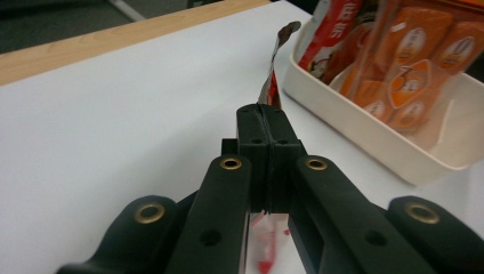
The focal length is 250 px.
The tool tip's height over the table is 0.128 meters.
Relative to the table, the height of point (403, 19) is 0.139 meters.
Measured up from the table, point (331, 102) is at 0.037 meters.
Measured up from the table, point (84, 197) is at 0.000 meters.
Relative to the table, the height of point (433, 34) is 0.132 meters.
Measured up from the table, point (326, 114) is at 0.017 meters.
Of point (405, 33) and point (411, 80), point (405, 33) is higher.
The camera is 0.204 meters above the table.
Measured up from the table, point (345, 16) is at 0.117 meters.
